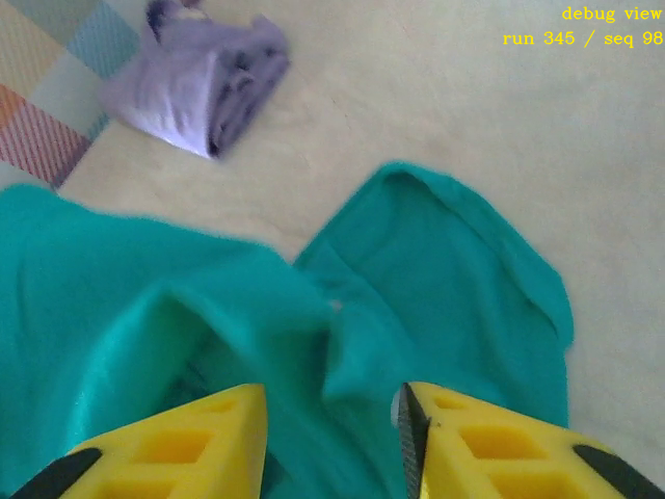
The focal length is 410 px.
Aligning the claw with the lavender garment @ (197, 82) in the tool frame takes 142 millimetres to the left and 42 millimetres up.
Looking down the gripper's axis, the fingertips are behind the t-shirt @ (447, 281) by 191 millimetres.
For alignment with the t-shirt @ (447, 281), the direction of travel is right.
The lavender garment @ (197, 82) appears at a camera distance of 434 millimetres.
